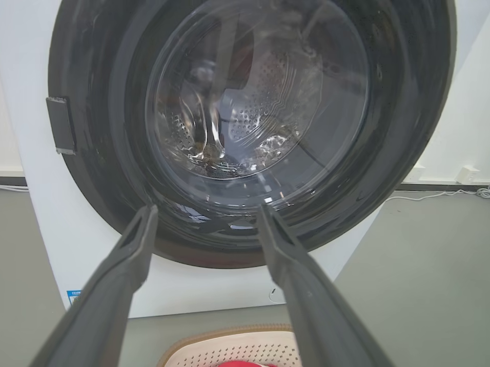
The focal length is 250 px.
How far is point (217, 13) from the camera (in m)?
0.264
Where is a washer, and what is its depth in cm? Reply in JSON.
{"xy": [235, 105], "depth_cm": 33.9}
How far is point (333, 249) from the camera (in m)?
0.493
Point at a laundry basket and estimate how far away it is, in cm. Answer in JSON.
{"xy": [276, 348], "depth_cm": 39.4}
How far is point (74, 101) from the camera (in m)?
0.253
